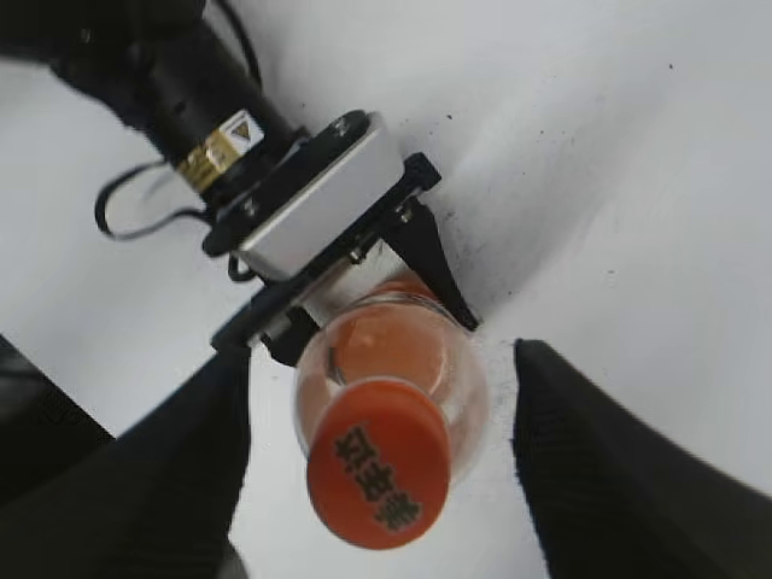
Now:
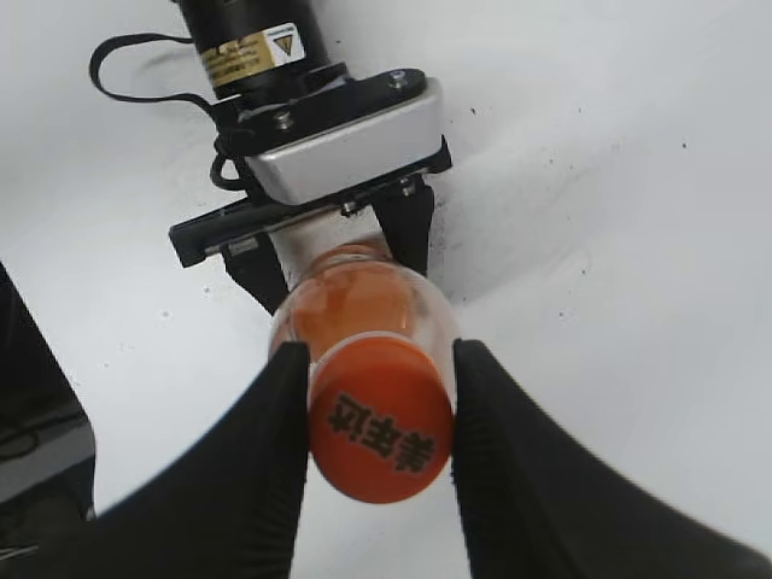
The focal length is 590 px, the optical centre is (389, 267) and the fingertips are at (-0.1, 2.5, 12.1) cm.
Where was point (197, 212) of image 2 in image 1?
[231, 311]
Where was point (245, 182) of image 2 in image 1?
[252, 271]
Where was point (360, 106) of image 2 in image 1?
[313, 165]
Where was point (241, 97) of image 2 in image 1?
[220, 195]
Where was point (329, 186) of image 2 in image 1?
[314, 248]
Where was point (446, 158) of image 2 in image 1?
[432, 172]
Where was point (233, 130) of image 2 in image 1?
[214, 231]
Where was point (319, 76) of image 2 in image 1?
[280, 149]
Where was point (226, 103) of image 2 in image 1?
[211, 205]
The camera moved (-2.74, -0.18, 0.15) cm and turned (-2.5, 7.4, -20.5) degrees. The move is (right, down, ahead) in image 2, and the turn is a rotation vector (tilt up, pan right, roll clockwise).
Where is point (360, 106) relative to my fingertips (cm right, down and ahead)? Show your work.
Same point in image 1: (313, 165)
Lens distortion: small
Without the rotation = (313, 165) rotated by (2.5, -7.4, 20.5) degrees = (281, 102)
Disparity in x = 281 - 360 = -79 px
Pixels from centre = 281 - 389 = -108 px
Depth = (focal length * move right - pixels from centre * move ahead) / disparity = (590 * (-2.74) - (-108) * 0.15) / (-79) = (-1616.6 - (-16.2)) / (-79) = -1600.4 / (-79) = 20.3 cm
Right of the camera = (x - centre x) * depth / focal length = (360 - 389) * 20.3 / 590 = -1.0 cm
Down from the camera = (y - centre y) * depth / focal length = (106 - 267) * 20.3 / 590 = -5.5 cm
Offset = (right, down, depth) - fingertips = (-1.0, -5.5, 20.3) - (-0.1, 2.5, 12.1) = (-0.9, -8.0, 8.2) cm
Between the fingers? no
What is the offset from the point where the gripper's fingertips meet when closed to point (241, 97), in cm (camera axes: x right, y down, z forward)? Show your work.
Same point in image 1: (220, 195)
Lens distortion: small
Without the rotation = (220, 195) rotated by (2.5, -7.4, 20.5) degrees = (177, 94)
Disparity in x = 177 - 241 = -64 px
Pixels from centre = 177 - 389 = -212 px
Depth = (focal length * move right - pixels from centre * move ahead) / disparity = (590 * (-2.74) - (-212) * 0.15) / (-64) = (-1616.6 - (-31.8)) / (-64) = -1584.8 / (-64) = 24.8 cm
Right of the camera = (x - centre x) * depth / focal length = (241 - 389) * 24.8 / 590 = -6.2 cm
Down from the camera = (y - centre y) * depth / focal length = (97 - 267) * 24.8 / 590 = -7.1 cm
Offset = (right, down, depth) - fingertips = (-6.2, -7.1, 24.8) - (-0.1, 2.5, 12.1) = (-6.1, -9.6, 12.7) cm
Between the fingers? no
